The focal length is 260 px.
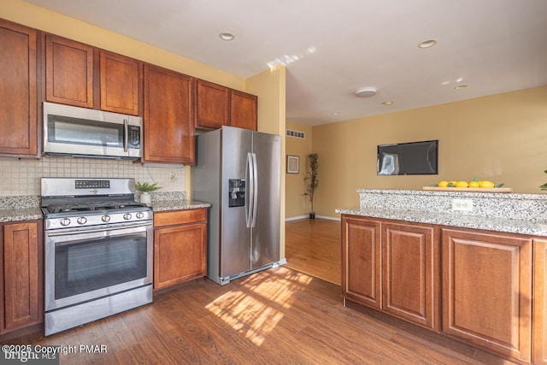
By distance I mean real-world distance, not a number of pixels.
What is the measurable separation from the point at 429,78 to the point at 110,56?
426cm

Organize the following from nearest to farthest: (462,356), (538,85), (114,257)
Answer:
(462,356)
(114,257)
(538,85)

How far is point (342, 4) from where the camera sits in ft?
7.44

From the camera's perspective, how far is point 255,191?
10.2ft

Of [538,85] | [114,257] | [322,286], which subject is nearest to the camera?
[114,257]

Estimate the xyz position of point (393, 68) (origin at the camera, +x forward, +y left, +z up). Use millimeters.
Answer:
(3619, -1704, 1613)

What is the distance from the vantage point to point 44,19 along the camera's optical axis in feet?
7.84

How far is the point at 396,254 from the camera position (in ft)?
6.57

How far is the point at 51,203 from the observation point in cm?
232

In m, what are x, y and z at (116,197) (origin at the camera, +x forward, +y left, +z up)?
(2.70, 1.66, -0.16)

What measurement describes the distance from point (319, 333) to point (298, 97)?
4063mm

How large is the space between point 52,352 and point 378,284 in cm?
244

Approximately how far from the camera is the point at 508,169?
4.54 metres

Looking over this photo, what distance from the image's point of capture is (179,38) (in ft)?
9.42

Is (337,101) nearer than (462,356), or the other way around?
(462,356)

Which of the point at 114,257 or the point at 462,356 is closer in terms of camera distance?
the point at 462,356

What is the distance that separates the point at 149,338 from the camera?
1905 millimetres

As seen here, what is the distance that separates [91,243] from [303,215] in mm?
5904

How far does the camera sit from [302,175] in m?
7.45

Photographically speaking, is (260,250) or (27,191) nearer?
(27,191)

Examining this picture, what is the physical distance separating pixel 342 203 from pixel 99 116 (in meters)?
5.93

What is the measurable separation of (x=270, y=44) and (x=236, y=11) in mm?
646

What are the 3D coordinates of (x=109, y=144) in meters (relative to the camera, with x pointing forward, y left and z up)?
(2.45, 1.57, 0.36)
